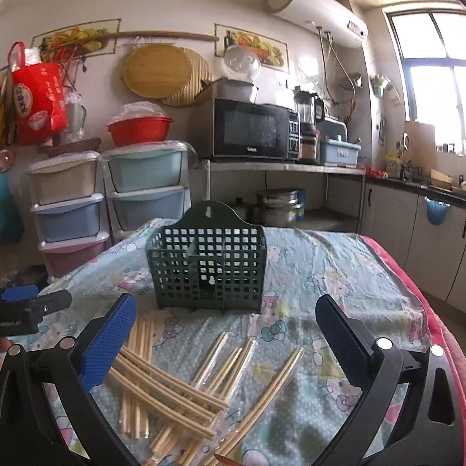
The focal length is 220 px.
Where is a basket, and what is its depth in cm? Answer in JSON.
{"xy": [207, 261], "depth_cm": 31.5}
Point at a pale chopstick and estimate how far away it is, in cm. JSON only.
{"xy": [119, 379], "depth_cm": 19.0}
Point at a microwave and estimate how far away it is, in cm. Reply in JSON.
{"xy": [225, 128], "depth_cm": 83.6}
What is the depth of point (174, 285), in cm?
33.2
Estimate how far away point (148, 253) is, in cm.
31.2
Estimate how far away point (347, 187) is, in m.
1.46
